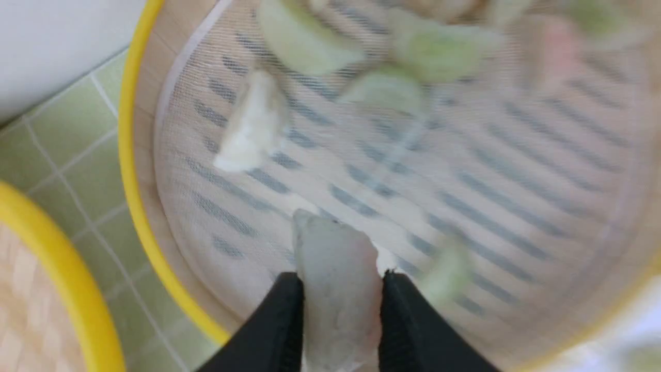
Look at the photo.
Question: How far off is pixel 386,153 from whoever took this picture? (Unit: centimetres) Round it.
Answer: 22cm.

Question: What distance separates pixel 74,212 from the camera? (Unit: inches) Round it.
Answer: 10in.

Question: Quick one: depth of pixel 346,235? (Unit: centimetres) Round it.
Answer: 12cm.

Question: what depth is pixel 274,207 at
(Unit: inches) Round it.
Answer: 9in.

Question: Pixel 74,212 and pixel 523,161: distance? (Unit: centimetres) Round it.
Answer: 23cm.

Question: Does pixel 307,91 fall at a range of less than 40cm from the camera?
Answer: Yes.

